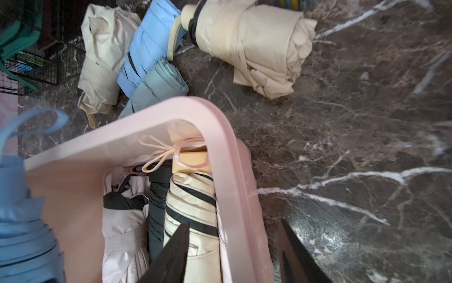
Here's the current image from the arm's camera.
The gripper is lined up with the blue umbrella at (148, 48) once it moves 12.3 centimetres to the left and 9.9 centimetres up.
From the end effector fingertips to the beige umbrella at (261, 37) it is 16.4 centimetres.
In the gripper's forward direction, the gap from the tips to the blue umbrella at (148, 48) measures 21.4 centimetres.
